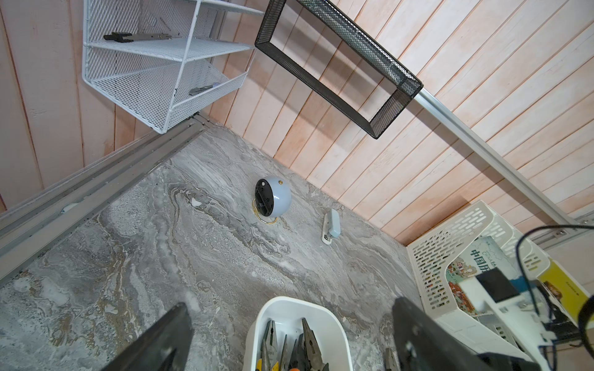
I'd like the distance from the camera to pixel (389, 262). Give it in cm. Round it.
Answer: 65
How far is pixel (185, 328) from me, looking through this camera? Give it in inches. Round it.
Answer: 3
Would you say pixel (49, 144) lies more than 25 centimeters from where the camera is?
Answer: Yes
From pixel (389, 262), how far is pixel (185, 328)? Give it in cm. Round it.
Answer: 68
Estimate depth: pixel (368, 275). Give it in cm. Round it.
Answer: 56
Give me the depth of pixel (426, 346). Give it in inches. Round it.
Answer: 3
